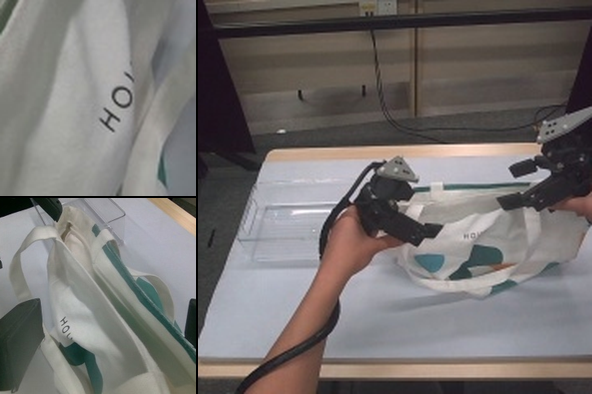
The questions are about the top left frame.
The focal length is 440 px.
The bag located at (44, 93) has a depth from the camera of 16 centimetres.
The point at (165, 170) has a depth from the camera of 32 centimetres.
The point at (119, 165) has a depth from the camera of 19 centimetres.
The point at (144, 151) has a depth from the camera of 29 centimetres.
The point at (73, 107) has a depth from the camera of 17 centimetres.
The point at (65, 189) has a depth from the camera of 16 centimetres.
